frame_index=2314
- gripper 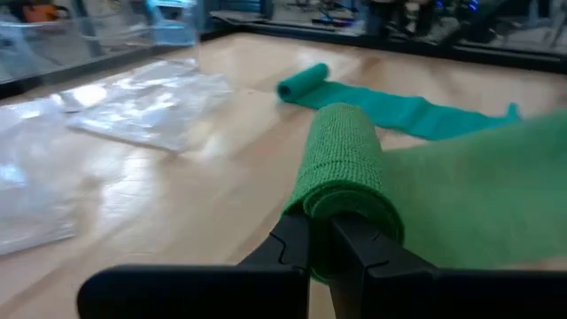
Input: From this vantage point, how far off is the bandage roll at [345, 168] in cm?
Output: Around 9.6 centimetres.
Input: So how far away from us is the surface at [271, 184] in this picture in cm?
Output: Around 25.3 centimetres.
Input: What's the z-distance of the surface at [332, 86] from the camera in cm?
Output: Around 43.6 centimetres.
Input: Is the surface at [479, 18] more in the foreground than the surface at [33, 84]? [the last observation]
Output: No.
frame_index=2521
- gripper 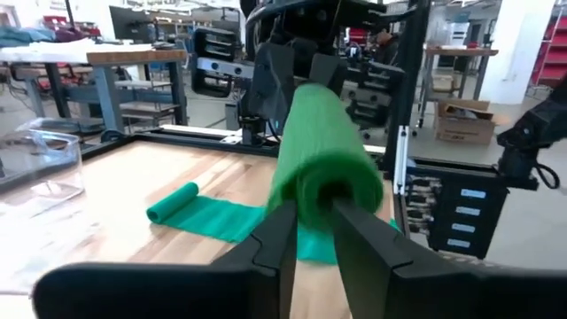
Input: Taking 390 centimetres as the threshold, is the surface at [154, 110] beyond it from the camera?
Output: No.
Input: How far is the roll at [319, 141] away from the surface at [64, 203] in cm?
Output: Around 59.0 centimetres.
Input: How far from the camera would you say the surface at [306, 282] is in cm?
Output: Around 35.8 centimetres.
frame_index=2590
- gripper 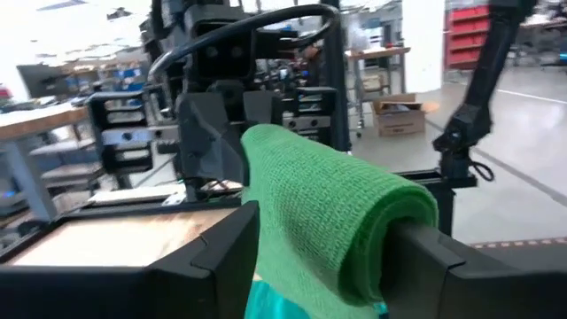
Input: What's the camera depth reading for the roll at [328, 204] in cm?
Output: Around 9.1 centimetres.
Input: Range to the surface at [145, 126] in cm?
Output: Around 20.8 centimetres.
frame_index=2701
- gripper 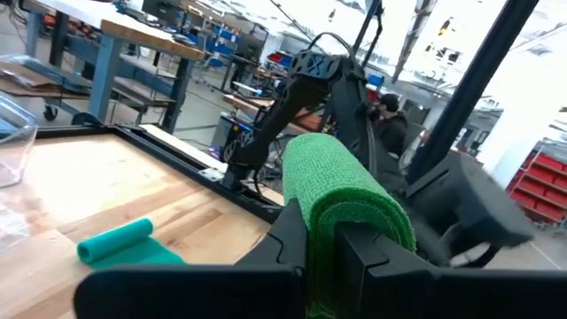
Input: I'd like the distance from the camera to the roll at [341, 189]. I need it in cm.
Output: Around 8.5 centimetres.
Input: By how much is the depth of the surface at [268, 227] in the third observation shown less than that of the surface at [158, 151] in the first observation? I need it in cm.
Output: 16.9 centimetres.
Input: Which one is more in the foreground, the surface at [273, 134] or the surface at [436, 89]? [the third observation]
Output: The surface at [273, 134].
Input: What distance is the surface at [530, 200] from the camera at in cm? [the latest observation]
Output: Around 478.5 centimetres.
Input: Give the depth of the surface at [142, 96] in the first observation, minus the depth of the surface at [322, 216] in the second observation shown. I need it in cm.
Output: 30.4 centimetres.
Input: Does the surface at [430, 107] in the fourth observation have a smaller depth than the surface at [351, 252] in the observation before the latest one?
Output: No.
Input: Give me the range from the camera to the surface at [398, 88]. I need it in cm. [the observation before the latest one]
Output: Around 466.6 centimetres.
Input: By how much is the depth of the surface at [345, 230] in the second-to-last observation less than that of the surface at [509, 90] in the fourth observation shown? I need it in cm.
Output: 429.0 centimetres.
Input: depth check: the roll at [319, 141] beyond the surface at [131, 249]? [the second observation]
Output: No.
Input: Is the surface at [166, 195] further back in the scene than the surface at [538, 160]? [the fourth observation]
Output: No.
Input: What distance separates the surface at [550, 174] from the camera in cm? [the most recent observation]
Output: Around 458.4 centimetres.
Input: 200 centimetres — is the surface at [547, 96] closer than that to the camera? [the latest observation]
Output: No.
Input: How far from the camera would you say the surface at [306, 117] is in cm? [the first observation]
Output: Around 35.7 centimetres.
